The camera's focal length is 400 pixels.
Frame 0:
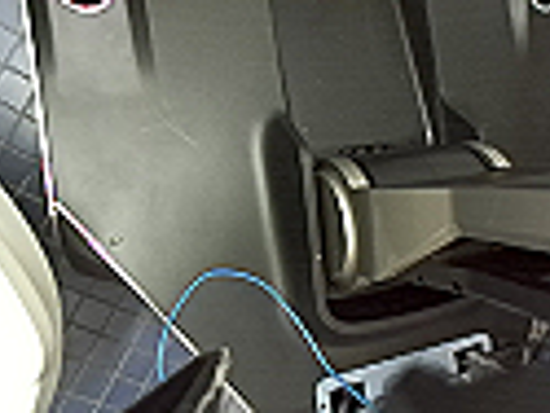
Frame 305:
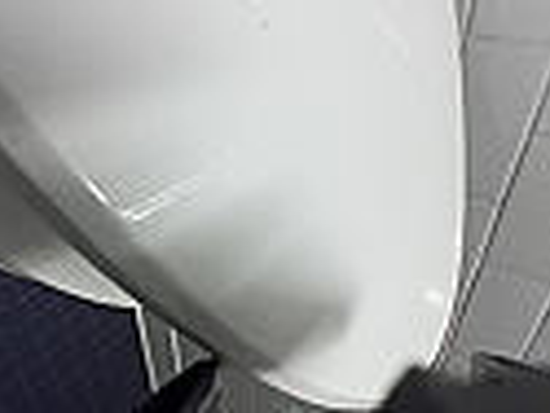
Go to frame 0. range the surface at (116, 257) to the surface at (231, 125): 6 inches
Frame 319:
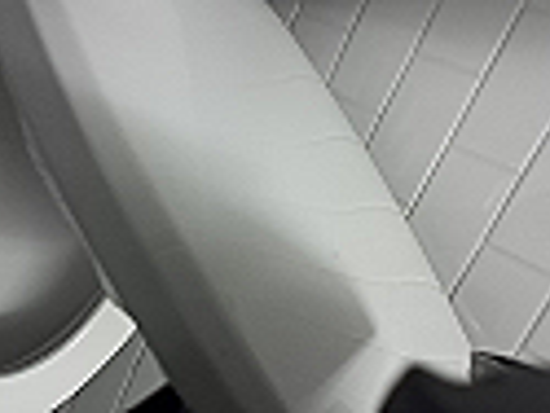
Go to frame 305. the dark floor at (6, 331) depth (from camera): 24 inches
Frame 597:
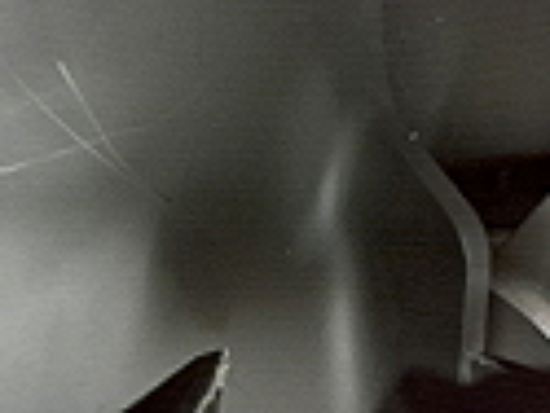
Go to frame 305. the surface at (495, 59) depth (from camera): 14 inches
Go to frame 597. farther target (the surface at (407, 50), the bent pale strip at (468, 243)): The surface at (407, 50)
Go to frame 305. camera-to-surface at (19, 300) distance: 25 inches
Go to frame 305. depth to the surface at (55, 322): 27 inches
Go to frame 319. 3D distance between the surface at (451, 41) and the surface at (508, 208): 7 inches
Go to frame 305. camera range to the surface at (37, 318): 26 inches
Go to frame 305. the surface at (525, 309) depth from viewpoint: 17 inches
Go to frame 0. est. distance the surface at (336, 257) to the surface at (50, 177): 10 inches
